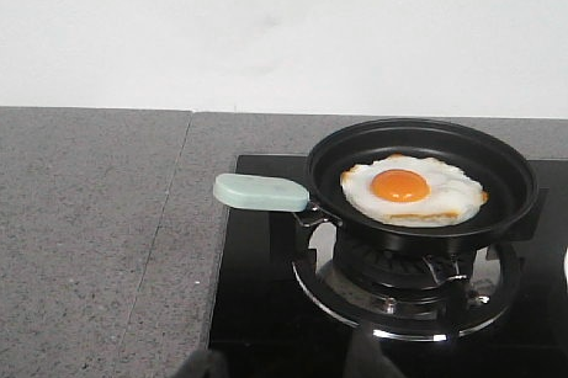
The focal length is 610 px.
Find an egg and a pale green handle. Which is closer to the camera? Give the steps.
Egg: pixel (401, 190), depth ≈ 43.5 cm
Pale green handle: pixel (242, 191), depth ≈ 36.3 cm
Compare the depths: 36.3 < 43.5
Closer: pale green handle
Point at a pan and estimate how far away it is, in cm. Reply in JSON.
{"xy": [486, 159], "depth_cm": 46.8}
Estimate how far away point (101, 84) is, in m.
0.674
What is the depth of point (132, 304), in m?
0.454
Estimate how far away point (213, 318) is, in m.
0.441
